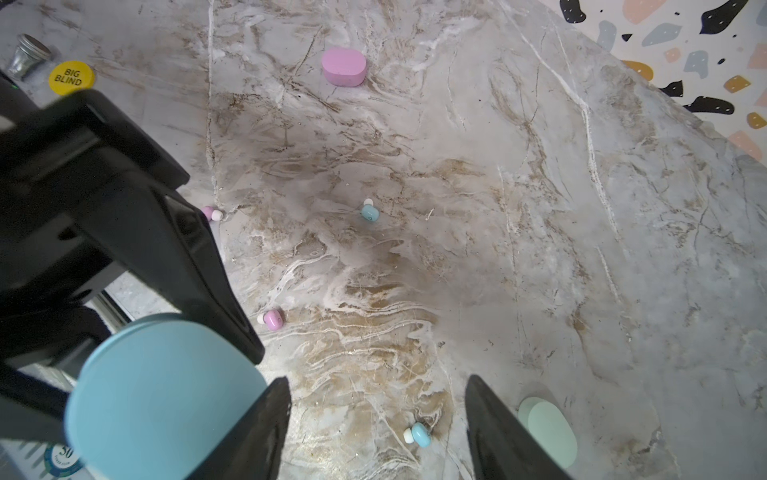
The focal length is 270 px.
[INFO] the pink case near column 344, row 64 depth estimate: 35.6 cm
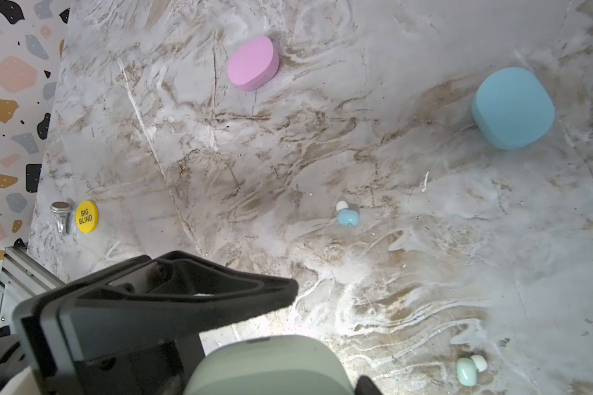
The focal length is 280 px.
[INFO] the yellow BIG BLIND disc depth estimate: 45.8 cm
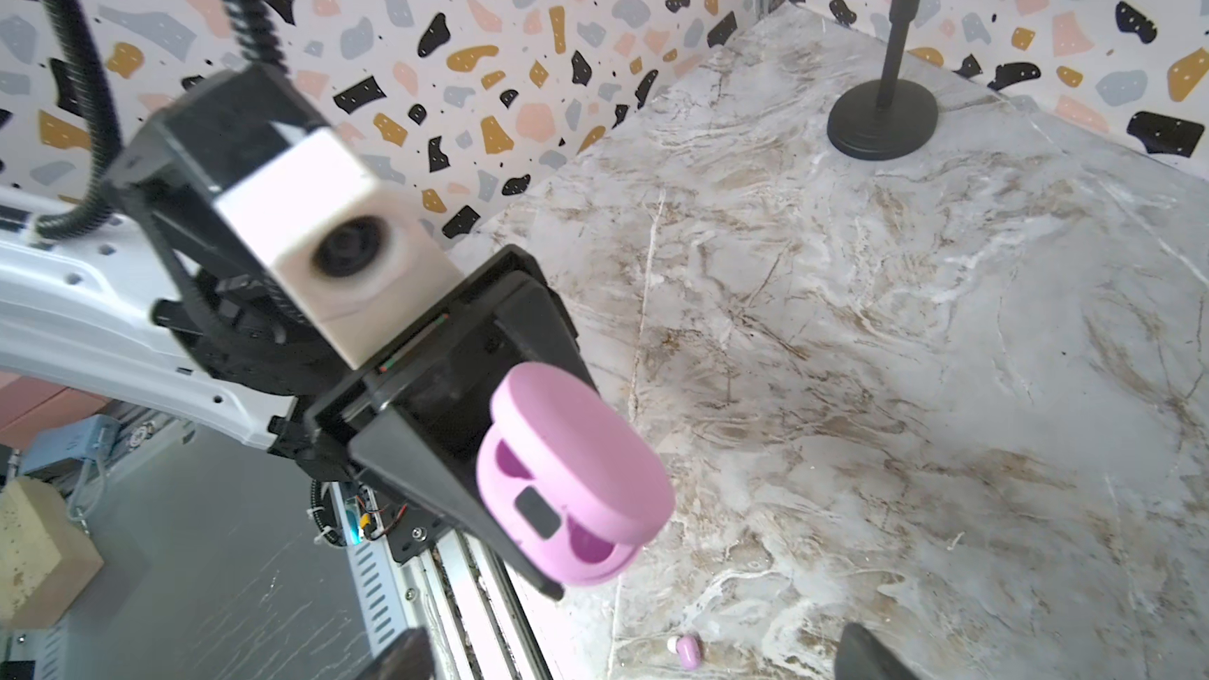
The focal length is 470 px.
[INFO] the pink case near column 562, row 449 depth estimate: 12.4 cm
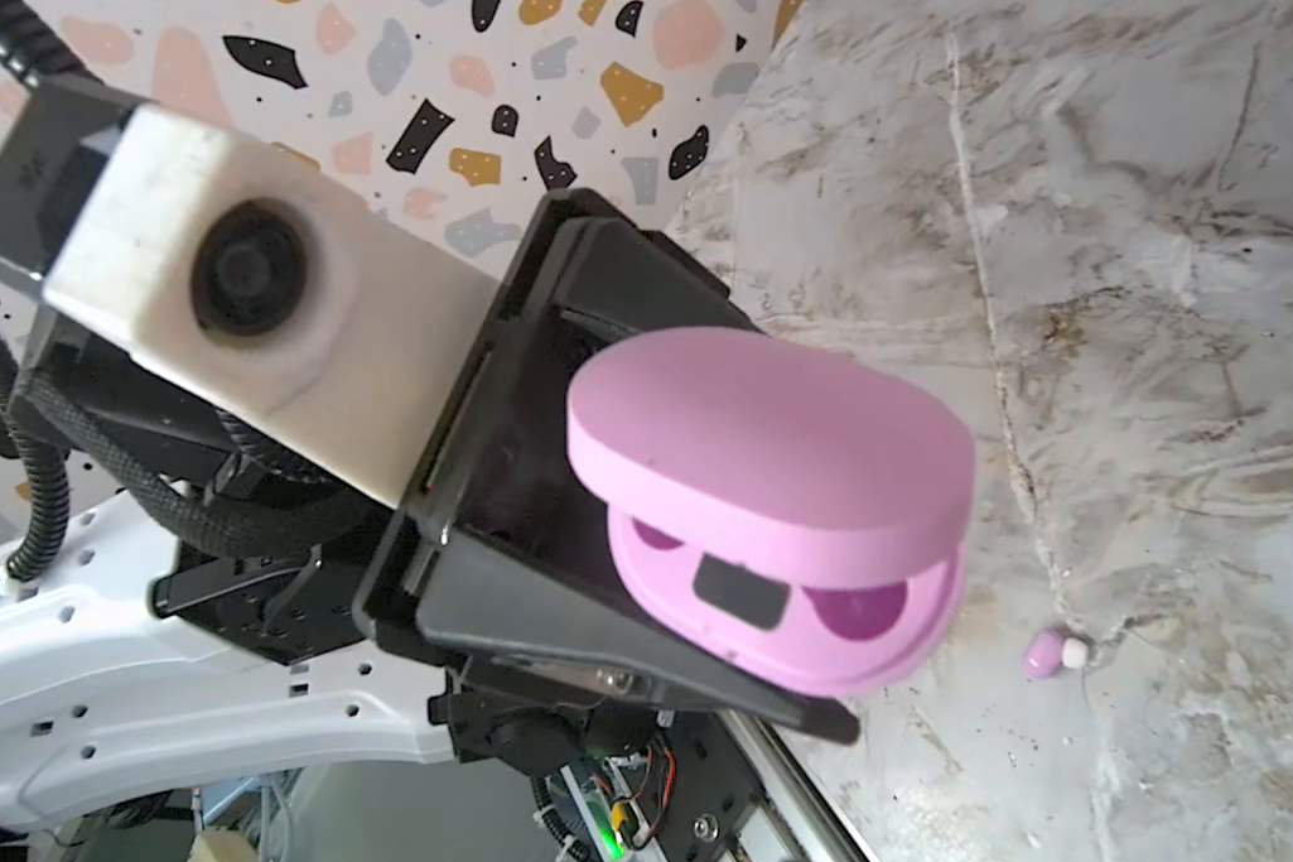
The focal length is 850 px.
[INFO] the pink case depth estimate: 11.1 cm
